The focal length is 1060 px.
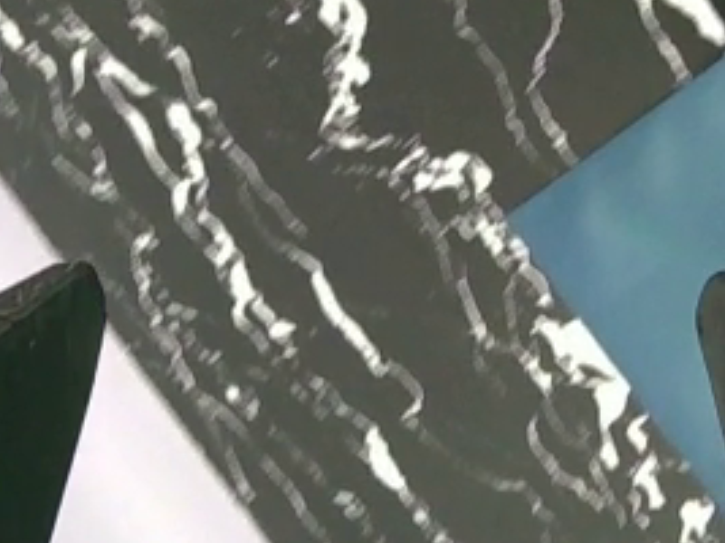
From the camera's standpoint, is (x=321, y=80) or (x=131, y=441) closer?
(x=321, y=80)

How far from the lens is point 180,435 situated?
0.571 m

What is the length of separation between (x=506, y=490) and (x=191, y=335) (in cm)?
16.8

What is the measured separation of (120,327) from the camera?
536mm

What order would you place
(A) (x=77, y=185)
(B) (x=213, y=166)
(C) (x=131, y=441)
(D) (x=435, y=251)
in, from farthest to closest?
(C) (x=131, y=441), (A) (x=77, y=185), (B) (x=213, y=166), (D) (x=435, y=251)

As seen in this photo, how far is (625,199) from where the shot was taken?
1.058 feet

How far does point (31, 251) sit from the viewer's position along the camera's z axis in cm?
57.9

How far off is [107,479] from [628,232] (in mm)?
349

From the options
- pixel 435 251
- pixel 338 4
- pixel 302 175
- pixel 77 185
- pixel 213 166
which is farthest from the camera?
pixel 77 185

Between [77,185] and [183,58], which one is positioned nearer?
[183,58]

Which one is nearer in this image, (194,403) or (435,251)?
(435,251)

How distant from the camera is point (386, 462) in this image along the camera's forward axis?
1.486ft

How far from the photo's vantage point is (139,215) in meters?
0.485

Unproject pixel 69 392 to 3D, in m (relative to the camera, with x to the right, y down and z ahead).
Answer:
(-0.038, 0.015, 0.142)

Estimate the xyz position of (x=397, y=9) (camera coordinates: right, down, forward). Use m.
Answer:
(0.012, -0.088, 0.347)

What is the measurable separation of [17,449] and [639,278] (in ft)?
0.797

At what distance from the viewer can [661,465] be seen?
363 mm

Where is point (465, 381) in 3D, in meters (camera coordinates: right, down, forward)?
(0.039, 0.041, 0.403)

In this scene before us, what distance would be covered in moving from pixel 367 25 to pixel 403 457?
18.3 cm

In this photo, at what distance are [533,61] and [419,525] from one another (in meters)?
0.220

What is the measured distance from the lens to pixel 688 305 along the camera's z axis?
1.064ft

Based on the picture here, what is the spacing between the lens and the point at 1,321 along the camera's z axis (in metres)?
0.122
